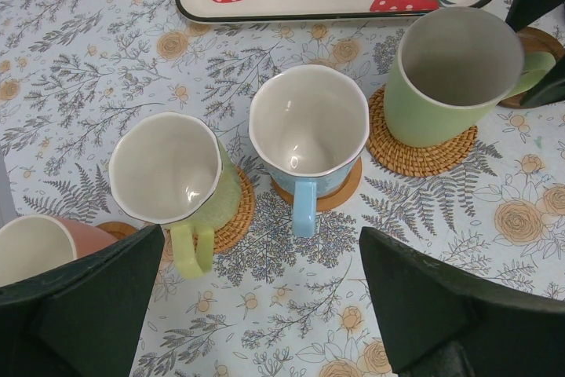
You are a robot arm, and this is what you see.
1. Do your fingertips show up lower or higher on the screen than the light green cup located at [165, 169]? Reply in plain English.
The fingertips are lower in the picture.
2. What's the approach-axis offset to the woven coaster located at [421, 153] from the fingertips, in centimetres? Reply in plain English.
Along where the gripper points, the separation between its tips and the woven coaster located at [421, 153] is 15.5 centimetres.
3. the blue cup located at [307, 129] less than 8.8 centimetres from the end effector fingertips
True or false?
False.
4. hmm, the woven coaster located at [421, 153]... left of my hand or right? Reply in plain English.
Aligning the TCP with the woven coaster located at [421, 153] requires a shift to the right.
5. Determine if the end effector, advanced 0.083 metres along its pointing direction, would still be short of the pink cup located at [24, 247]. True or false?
False.
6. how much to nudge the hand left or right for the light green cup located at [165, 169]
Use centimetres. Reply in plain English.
I need to move sideways to line up with the light green cup located at [165, 169], and the move is 8.6 centimetres to the left.
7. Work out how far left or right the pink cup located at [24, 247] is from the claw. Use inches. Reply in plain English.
With respect to the gripper tips, the lateral displacement of the pink cup located at [24, 247] is 7.6 inches to the left.
